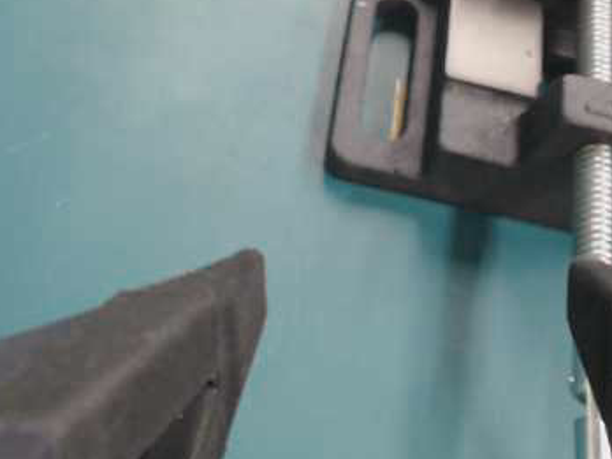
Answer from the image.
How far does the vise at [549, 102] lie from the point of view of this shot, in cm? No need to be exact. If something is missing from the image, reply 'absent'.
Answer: 35
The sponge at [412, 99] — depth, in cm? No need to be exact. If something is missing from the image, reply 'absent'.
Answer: absent
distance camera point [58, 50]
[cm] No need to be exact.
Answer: 39
